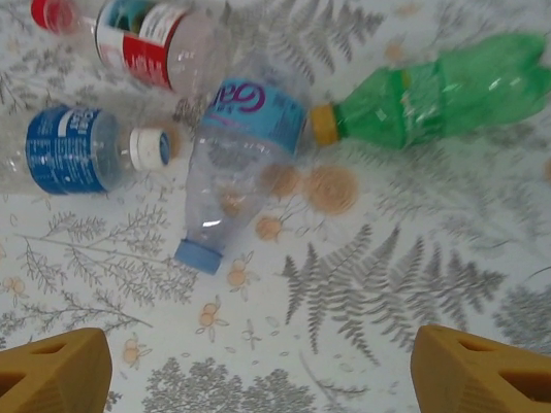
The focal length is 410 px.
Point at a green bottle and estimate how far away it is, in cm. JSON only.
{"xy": [444, 99], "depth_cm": 26.7}
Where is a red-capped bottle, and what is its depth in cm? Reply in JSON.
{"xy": [150, 37], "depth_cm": 28.3}
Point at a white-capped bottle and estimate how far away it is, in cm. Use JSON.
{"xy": [62, 150], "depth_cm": 27.2}
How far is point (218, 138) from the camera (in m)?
0.289
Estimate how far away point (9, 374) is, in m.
0.070
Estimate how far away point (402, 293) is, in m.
0.292
